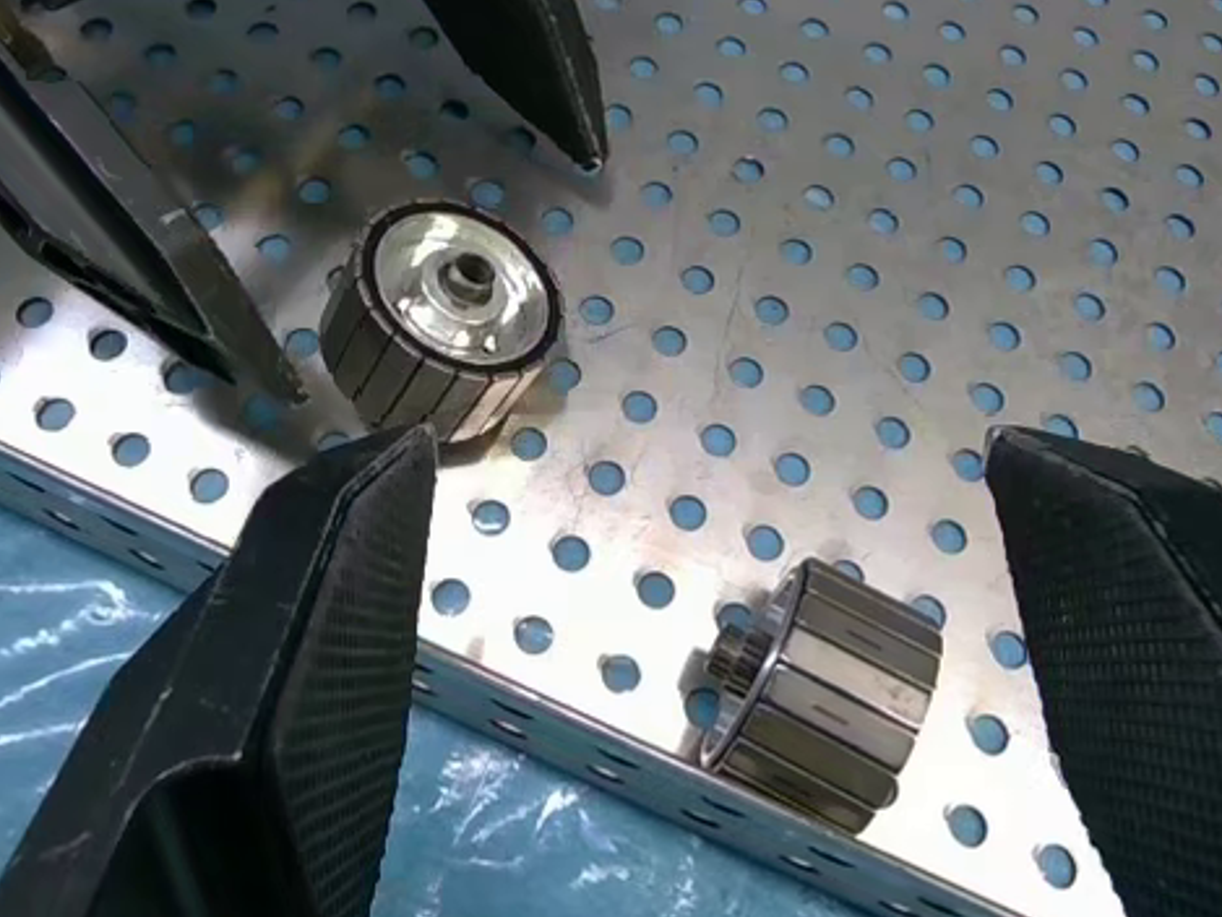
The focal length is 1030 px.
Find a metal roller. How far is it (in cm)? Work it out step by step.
Location: (827, 683)
Edge pixels: (771, 794), (864, 585)
Apparent span = √((864 - 771)² + (794 - 585)²) = 229 px
Physical span ≈ 3.2 cm
Distance = focal length · physical span / apparent span = 1030 · 3.2 / 229 = 14.4 cm
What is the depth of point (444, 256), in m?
0.17
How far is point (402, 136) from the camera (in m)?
0.21
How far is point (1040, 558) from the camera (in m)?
0.09
